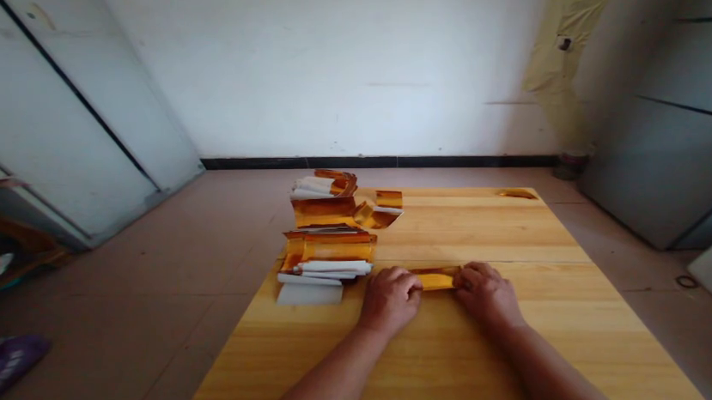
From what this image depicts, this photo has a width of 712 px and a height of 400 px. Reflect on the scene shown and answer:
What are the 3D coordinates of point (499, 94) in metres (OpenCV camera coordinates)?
(0.842, -0.826, 1.381)

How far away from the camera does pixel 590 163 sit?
134.6cm

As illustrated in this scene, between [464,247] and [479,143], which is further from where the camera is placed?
[479,143]

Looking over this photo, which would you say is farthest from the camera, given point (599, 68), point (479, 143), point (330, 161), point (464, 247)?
point (330, 161)

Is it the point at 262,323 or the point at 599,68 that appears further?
the point at 599,68

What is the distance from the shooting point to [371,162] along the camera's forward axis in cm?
193.4

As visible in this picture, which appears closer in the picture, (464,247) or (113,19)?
(464,247)

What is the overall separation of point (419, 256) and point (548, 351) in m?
0.255

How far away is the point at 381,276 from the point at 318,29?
1.548m

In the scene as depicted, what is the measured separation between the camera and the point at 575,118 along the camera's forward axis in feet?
4.284

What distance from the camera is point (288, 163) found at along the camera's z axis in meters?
1.976

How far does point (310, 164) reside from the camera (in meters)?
1.947

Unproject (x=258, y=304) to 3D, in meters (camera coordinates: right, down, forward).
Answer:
(-0.151, 0.218, 0.516)

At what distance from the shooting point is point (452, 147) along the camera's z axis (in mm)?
1688

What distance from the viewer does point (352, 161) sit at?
1940 mm

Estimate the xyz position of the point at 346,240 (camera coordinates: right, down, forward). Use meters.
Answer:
(-0.014, 0.100, 0.555)

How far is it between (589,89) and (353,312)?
1732 millimetres

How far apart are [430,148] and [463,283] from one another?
1463mm

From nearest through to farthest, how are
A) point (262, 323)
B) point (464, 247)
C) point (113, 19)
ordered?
point (262, 323) → point (464, 247) → point (113, 19)

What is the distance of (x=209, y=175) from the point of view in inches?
92.50

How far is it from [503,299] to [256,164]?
6.436ft

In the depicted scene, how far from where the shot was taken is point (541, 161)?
5.485 ft

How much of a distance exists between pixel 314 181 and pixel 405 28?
1.306m
